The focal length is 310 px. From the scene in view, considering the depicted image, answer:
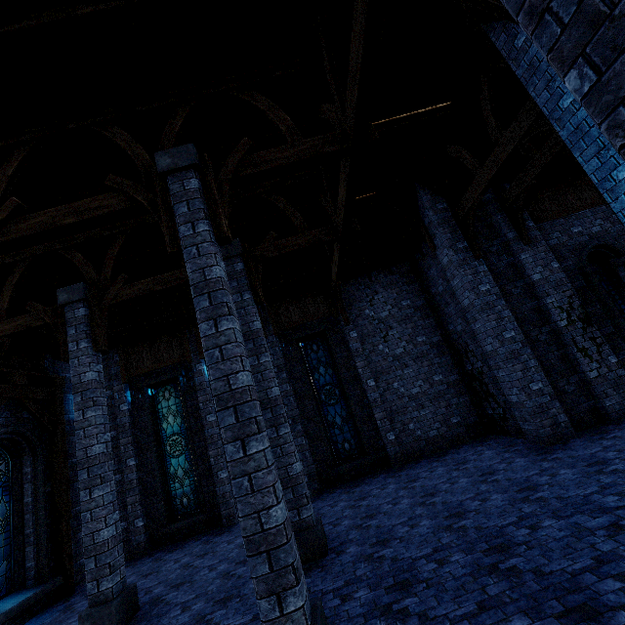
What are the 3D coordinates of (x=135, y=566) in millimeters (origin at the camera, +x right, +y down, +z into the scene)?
(-5300, 7606, 9344)

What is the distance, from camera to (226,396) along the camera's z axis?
4.02 m

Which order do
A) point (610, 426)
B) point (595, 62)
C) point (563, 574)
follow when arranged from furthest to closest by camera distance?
point (610, 426) > point (563, 574) > point (595, 62)

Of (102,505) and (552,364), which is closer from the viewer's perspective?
(102,505)

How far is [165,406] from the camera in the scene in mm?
12031

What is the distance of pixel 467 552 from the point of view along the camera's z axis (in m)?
4.67

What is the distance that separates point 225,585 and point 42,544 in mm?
6117

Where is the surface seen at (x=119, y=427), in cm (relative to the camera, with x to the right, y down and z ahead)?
(-702, 417, 1137)

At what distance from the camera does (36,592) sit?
7.84 m

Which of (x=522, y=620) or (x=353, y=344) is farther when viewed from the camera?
(x=353, y=344)

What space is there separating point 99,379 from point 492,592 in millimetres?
8270

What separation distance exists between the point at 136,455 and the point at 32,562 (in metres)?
3.46

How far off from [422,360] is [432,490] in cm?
513

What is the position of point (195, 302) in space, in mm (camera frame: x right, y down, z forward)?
(-1662, -146, 4449)

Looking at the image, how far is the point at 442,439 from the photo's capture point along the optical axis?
36.2 feet

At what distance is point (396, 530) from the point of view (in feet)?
20.0

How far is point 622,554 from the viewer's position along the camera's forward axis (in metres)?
3.65

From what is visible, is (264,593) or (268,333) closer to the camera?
(264,593)

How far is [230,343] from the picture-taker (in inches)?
167

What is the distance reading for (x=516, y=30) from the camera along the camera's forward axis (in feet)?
17.9

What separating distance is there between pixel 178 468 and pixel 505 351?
37.9 ft

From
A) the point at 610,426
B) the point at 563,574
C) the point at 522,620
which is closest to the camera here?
the point at 522,620

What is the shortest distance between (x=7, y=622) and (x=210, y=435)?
5975 millimetres
